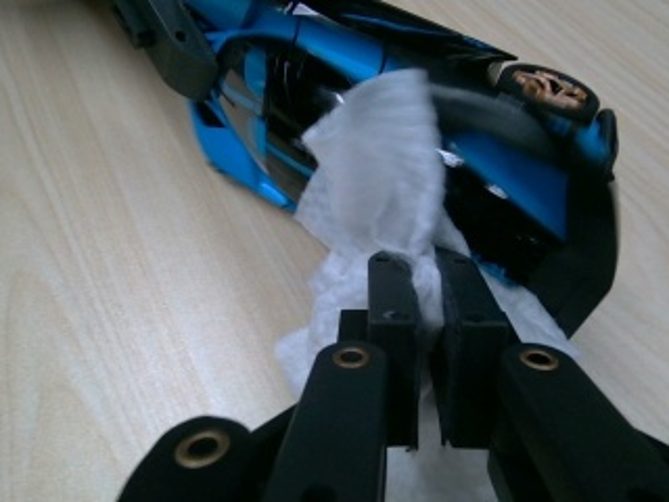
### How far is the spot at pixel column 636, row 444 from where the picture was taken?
Somewhere near 0.048 meters.

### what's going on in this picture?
a black gripper is holding a white wipe against a shiny blue and black toy vehicle on a light wooden surface.

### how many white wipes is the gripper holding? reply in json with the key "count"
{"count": 1}

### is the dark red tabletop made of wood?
it looks like wood, but it's light beige, not dark red

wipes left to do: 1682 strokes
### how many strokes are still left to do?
there are 1682 strokes left to do.

